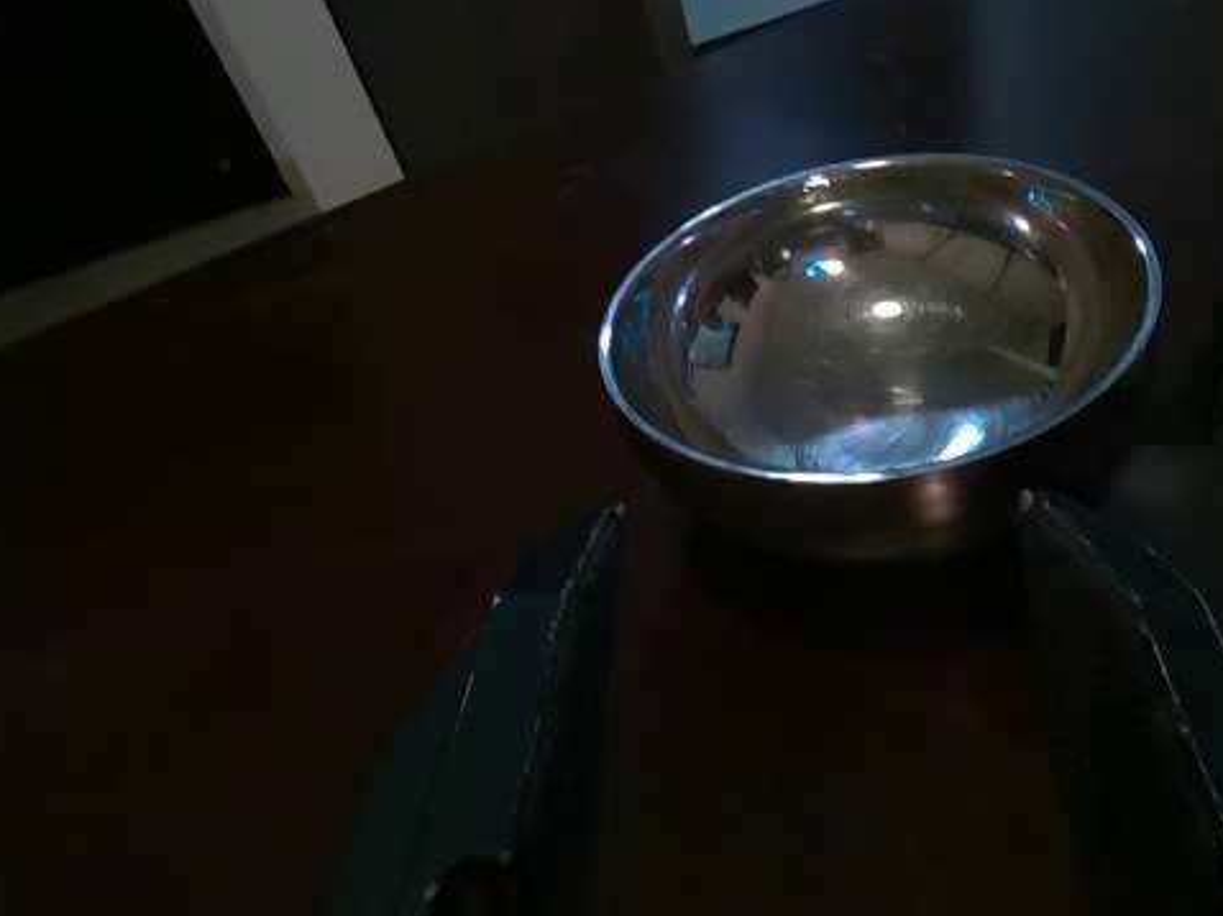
Is the steel bowl seen at <886, 341> small enough across to fit a 40 cm opening?
Answer:
Yep.
The steel bowl seen at <886, 341> — depth? Use centimetres. Leave out the unit.
Answer:
34.1
